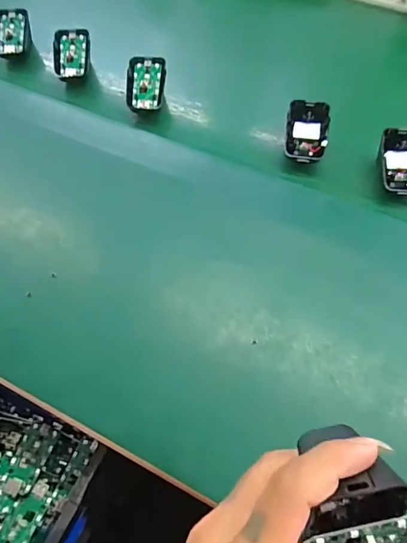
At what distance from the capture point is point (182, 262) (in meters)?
0.40

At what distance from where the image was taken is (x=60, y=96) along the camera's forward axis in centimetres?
54.8

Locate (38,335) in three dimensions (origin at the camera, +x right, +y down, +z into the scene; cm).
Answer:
(-14.0, 5.5, 35.8)

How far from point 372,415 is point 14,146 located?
46.4 cm

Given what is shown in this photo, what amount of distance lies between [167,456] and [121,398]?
0.186 ft

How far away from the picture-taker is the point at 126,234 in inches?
16.26

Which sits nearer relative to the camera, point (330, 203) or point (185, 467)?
point (185, 467)

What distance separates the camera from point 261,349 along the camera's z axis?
34.8 centimetres

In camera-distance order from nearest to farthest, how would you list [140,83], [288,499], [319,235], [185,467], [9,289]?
1. [288,499]
2. [185,467]
3. [9,289]
4. [319,235]
5. [140,83]

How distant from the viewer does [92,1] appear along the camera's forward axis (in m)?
0.86

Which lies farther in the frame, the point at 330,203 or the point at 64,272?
the point at 330,203

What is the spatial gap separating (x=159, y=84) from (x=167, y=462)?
40.6 cm

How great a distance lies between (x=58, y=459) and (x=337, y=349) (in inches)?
11.11

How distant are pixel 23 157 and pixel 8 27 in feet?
0.69

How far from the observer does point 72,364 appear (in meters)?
0.34

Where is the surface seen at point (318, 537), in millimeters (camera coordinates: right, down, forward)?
(50, 115, 183)

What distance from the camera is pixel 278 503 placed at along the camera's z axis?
0.542ft

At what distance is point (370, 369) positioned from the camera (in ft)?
1.12

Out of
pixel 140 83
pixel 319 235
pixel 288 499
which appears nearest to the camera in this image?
pixel 288 499

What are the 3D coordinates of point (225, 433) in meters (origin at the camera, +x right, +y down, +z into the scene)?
(0.017, 0.124, 0.324)

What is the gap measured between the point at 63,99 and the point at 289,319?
40.8 cm

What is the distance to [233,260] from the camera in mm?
413

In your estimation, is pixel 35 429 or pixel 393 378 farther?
pixel 35 429
